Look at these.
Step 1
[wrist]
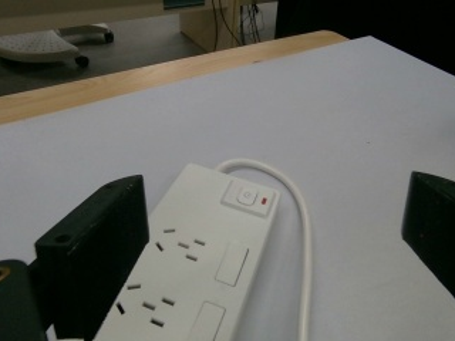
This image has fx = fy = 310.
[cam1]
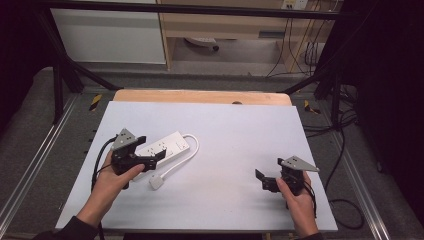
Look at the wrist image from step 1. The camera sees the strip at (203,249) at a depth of 0.210 m.
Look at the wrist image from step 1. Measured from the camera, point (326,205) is 0.276 m away.
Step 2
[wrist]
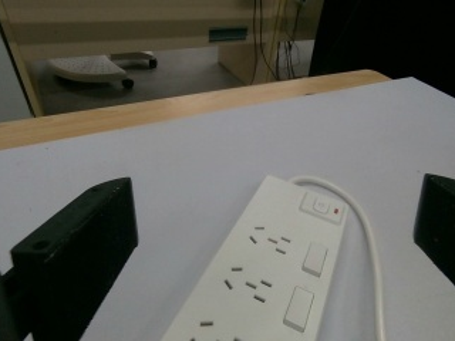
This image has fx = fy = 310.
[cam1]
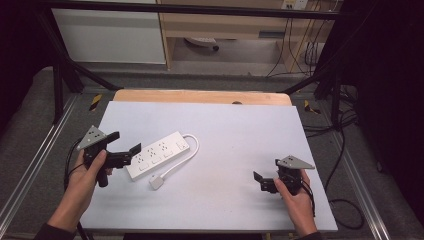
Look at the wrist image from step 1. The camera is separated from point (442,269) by 0.080 m.
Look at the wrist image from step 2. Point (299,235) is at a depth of 0.252 m.
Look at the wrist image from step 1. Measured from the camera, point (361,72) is 0.469 m away.
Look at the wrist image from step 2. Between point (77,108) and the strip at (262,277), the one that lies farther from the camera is point (77,108).
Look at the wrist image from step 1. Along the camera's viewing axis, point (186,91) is 0.398 m out.
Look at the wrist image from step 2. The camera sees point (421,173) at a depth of 0.371 m.
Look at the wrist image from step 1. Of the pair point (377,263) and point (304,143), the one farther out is point (304,143).
